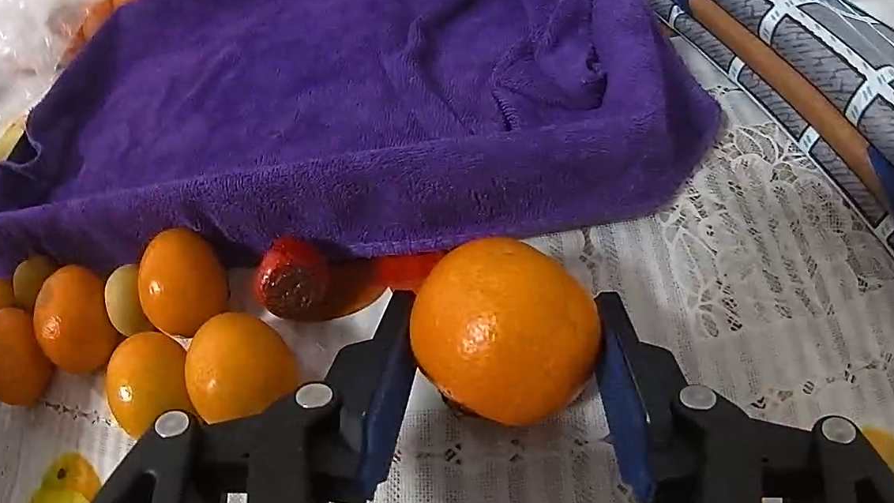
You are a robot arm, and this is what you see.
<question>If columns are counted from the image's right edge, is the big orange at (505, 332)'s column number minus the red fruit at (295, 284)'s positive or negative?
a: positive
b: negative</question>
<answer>b: negative</answer>
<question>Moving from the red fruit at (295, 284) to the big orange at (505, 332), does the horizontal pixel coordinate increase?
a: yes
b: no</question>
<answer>a: yes</answer>
